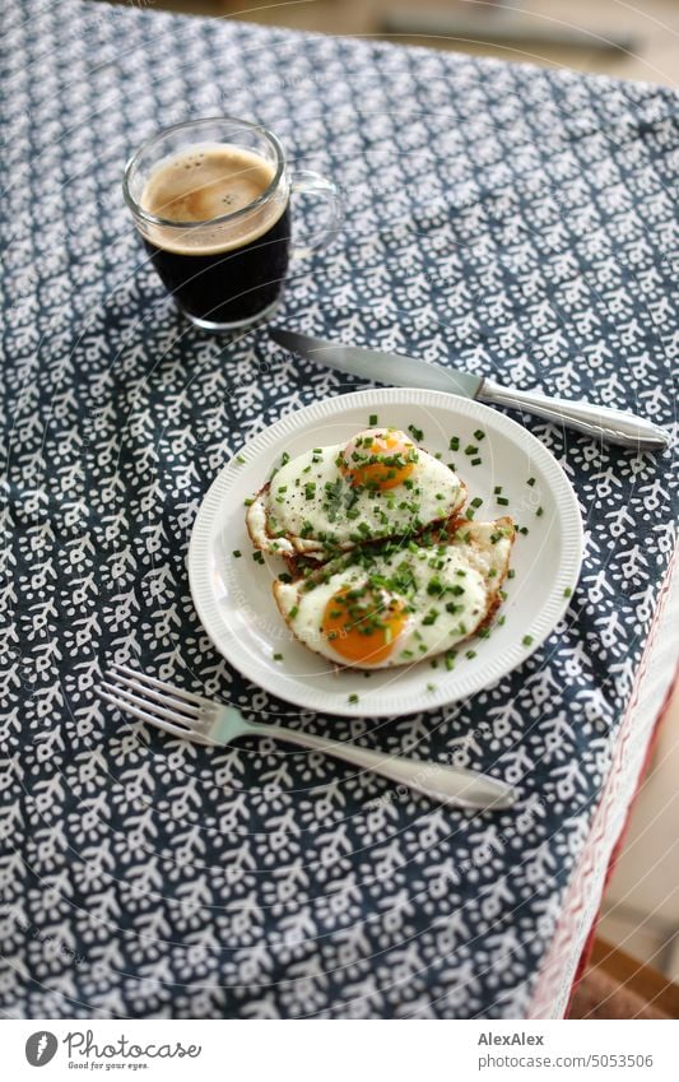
(1) What's the end-to-end length of the fried egg located at column 401, row 598? Tell me briefly.
Solution: Roughly 10.2 centimeters.
(2) how far is it the silver knife located at column 475, row 389 to the glass coffee cup located at column 219, row 216
Tell me briefly.
Solution: It comes to 16.7 centimeters.
(3) Length of the silver knife? Tell me briefly.
Solution: About 21.5 centimeters, I think.
(4) how long is the thing, the silver fork
Tell me briefly.
Solution: It measures roughly 19.3 centimeters.
(5) Tell me which of the white plate and the glass coffee cup sits nearer to the lens. Tell me briefly.
Solution: The white plate is in front.
(6) Do you know how wide the white plate is? Tell me briefly.
Solution: Approximately 18.3 centimeters.
